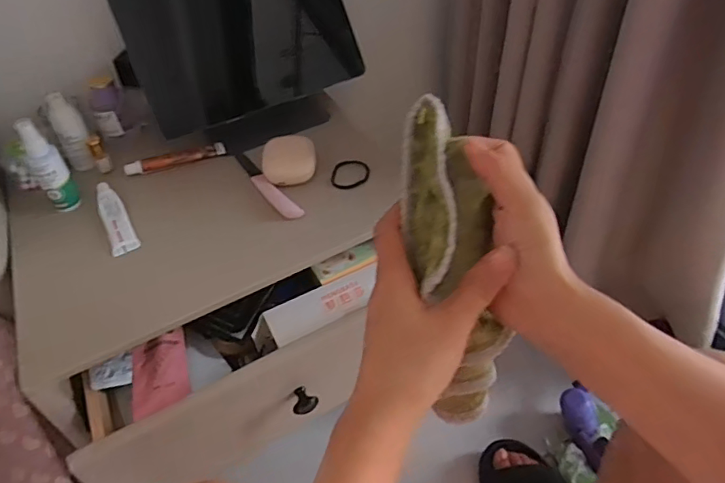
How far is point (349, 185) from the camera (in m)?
0.654
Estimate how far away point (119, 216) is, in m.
0.604
